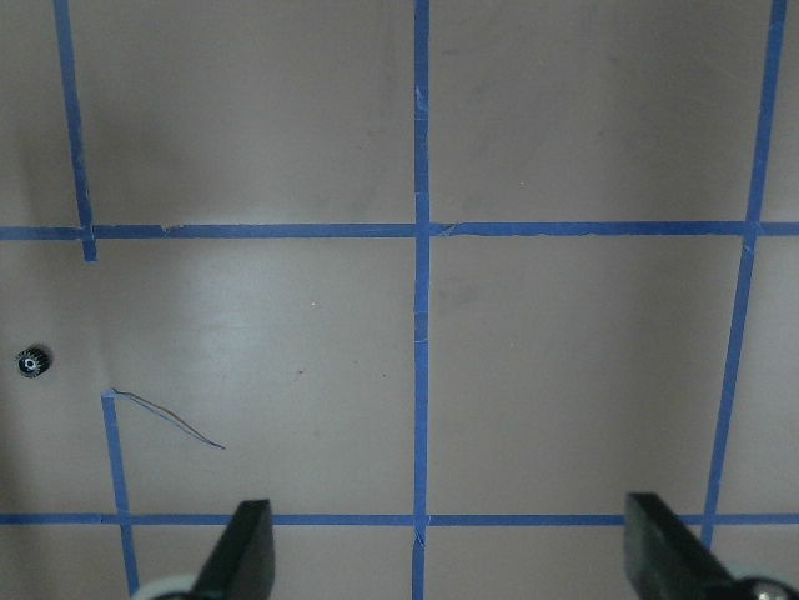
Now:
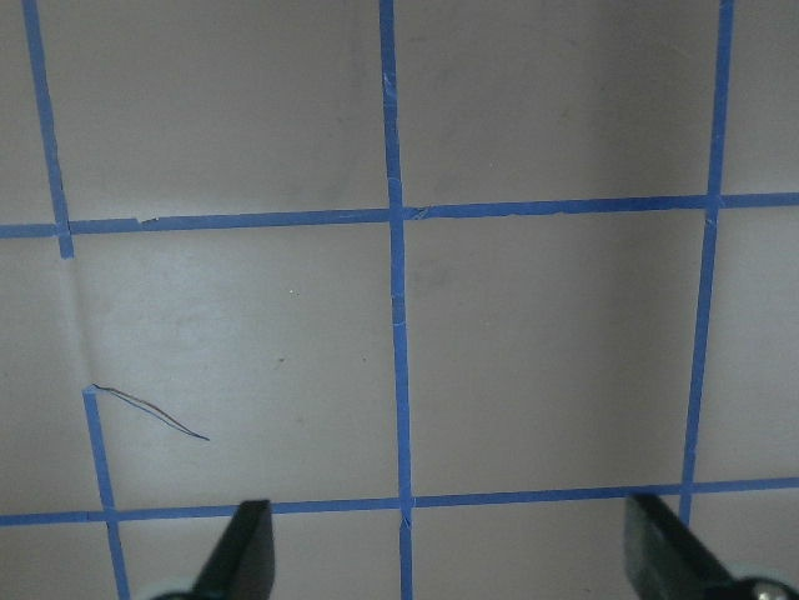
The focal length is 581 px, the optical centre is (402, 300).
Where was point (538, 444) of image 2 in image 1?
[558, 468]
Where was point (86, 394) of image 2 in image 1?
[105, 398]
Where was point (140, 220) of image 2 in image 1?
[164, 227]
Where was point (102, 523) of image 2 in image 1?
[116, 525]
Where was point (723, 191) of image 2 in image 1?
[762, 218]
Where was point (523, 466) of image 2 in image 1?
[541, 490]
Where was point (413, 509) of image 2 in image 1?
[427, 527]
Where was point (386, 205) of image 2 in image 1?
[413, 220]
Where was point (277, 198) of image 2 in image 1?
[303, 209]
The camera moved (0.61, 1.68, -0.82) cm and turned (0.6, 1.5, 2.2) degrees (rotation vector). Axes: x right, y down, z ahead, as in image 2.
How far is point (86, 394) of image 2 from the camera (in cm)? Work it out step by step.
Match in image 1: (105, 398)
Lens distortion: small
With the camera's turn undone = (105, 398) rotated by (-0.6, -1.5, -2.2) degrees = (89, 417)
Disparity in y = 417 − 394 = 23 px
Pixels from centre = 417 − 300 = 117 px
Depth = (focal length × move down − pixels from centre × move ahead) / disparity = (581 × 1.68 − 117 × (-0.82)) / 23 = (976.08 − (-95.94)) / 23 = 1072.02 / 23 = 46.6 cm
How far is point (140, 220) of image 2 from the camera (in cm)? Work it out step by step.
Match in image 1: (164, 227)
Lens distortion: small
With the camera's turn undone = (164, 227) rotated by (-0.6, -1.5, -2.2) degrees = (144, 242)
Disparity in y = 242 − 220 = 22 px
Pixels from centre = 242 − 300 = -58 px
Depth = (focal length × move down − pixels from centre × move ahead) / disparity = (581 × 1.68 − (-58) × (-0.82)) / 22 = (976.08 − 47.56) / 22 = 928.52 / 22 = 42.2 cm
